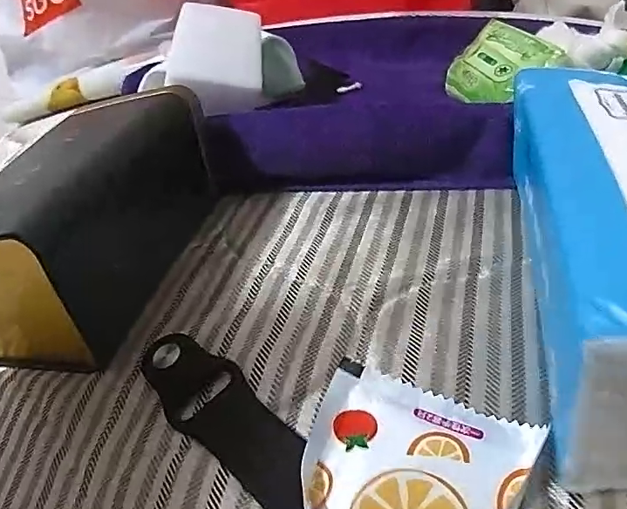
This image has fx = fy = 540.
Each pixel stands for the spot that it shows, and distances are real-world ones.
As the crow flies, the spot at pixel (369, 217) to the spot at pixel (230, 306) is 7.1 centimetres.
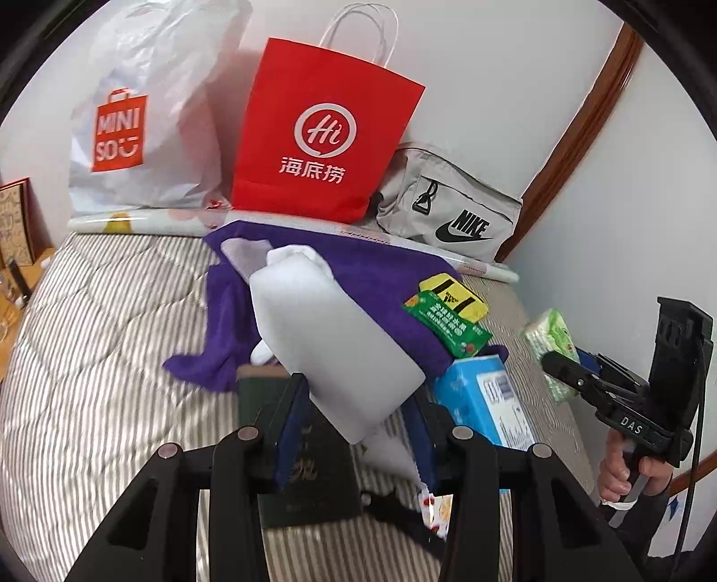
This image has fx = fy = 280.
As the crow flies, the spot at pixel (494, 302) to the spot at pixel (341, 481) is 49.0 centimetres.
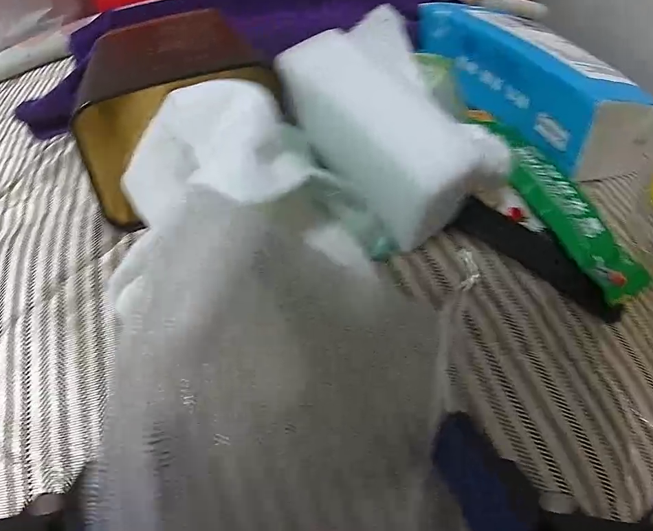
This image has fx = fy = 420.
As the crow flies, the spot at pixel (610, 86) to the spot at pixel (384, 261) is 16.7 centimetres.
